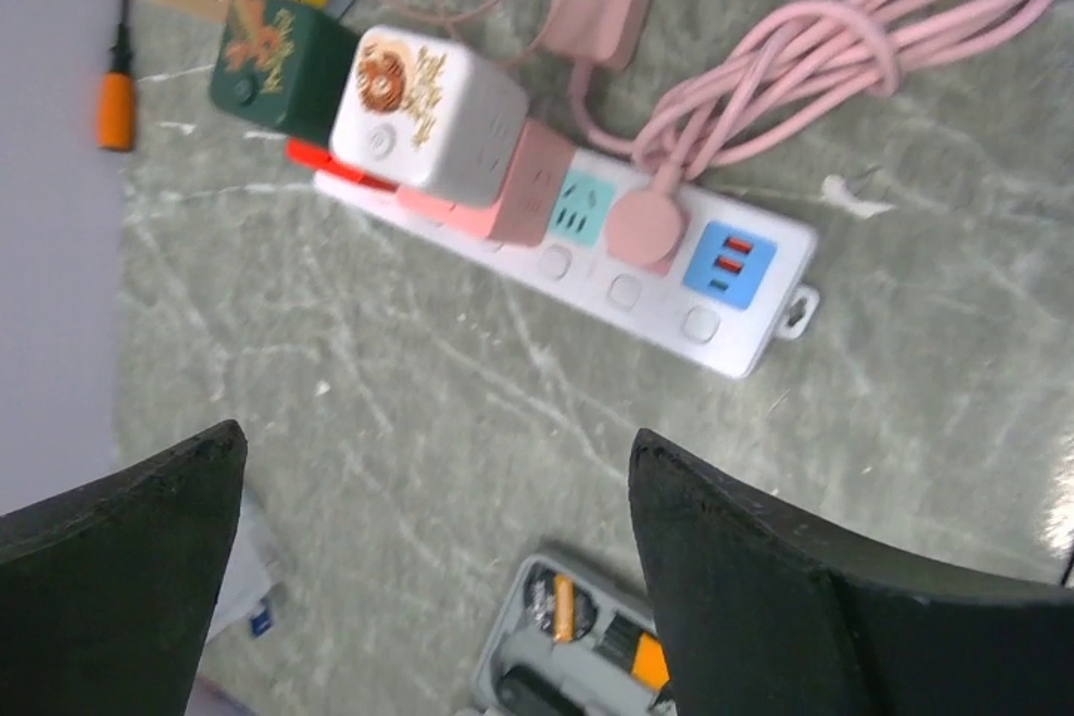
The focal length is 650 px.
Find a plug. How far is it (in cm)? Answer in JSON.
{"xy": [431, 112], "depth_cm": 24.7}
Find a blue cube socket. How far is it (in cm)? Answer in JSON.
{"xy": [736, 254], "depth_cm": 30.5}
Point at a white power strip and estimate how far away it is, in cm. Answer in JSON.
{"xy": [709, 312], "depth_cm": 31.5}
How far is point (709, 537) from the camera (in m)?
0.10
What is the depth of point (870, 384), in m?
0.31
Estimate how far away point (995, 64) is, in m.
0.27
